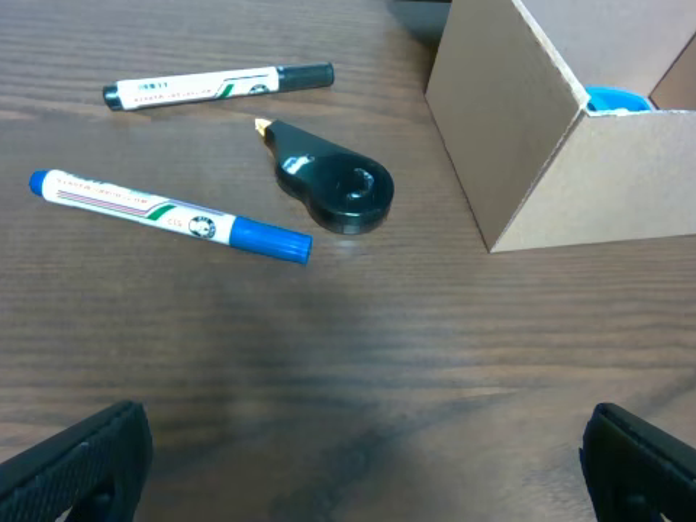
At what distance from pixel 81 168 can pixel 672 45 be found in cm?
39.4

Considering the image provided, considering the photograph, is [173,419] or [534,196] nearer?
[173,419]

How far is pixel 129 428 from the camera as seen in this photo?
90 mm

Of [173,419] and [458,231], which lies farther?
[458,231]

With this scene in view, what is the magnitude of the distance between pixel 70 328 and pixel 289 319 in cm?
9.5

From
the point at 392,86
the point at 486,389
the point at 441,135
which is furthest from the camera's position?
the point at 392,86

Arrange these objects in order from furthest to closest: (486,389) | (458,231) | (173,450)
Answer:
(458,231) → (486,389) → (173,450)

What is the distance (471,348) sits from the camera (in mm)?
225

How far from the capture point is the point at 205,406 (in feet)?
0.643

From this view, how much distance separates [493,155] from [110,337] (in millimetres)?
203

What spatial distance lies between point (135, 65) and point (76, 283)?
16.3cm

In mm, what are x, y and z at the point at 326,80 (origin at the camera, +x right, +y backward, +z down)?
(-14, -313, -120)

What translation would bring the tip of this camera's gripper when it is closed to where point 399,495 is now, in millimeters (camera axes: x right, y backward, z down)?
(18, -90, 59)

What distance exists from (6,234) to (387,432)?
0.663 ft

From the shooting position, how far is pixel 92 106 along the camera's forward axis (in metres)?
0.283

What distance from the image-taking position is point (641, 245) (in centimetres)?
27.4

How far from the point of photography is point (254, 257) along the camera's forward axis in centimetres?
23.8

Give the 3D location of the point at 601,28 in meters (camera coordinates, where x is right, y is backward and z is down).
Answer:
(0.168, -0.306, -0.155)

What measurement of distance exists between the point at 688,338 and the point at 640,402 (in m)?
0.054

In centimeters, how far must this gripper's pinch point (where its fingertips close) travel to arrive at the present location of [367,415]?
11.1

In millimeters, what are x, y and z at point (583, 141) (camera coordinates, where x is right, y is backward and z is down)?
(96, -189, -49)

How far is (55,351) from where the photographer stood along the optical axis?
0.201m

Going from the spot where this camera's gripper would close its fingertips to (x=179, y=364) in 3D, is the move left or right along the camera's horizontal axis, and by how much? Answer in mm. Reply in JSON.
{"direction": "left", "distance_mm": 75}

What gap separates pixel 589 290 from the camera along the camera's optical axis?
252 millimetres

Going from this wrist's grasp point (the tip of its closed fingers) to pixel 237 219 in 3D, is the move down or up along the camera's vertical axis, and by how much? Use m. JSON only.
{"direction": "up", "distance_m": 0.054}

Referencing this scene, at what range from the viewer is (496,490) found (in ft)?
0.624

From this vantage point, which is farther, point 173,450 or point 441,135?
point 441,135
